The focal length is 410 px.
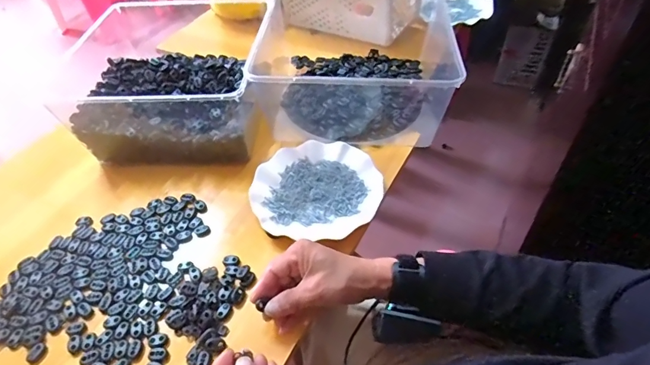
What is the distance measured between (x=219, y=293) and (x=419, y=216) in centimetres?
78.1

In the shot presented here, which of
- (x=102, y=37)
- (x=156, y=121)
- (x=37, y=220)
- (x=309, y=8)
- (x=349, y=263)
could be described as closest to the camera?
(x=349, y=263)

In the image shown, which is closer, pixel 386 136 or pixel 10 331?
pixel 10 331

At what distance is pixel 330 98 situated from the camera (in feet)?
2.403

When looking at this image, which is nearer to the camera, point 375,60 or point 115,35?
point 375,60

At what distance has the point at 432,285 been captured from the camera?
44.2cm

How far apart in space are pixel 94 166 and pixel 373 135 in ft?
1.483

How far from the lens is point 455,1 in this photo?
1.009m

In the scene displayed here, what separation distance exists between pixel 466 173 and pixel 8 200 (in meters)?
1.143

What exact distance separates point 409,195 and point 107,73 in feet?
2.712

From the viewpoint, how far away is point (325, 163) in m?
0.630

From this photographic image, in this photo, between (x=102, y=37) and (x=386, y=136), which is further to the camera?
(x=102, y=37)

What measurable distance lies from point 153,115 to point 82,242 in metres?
0.239

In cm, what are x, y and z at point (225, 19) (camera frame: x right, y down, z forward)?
(-23.9, -38.9, 98.9)

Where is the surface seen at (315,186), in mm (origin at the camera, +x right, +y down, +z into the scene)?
(-13, 6, 603)

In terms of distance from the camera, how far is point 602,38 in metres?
0.572

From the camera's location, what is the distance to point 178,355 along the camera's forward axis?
1.508ft

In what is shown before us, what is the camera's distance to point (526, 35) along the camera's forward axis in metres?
1.478

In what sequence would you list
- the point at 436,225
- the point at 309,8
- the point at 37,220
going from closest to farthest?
1. the point at 37,220
2. the point at 309,8
3. the point at 436,225

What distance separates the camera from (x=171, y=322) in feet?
1.576

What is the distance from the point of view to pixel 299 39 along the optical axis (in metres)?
0.896

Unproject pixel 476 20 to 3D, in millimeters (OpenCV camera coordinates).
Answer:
(331, -355, 906)

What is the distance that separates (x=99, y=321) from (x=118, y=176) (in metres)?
0.251
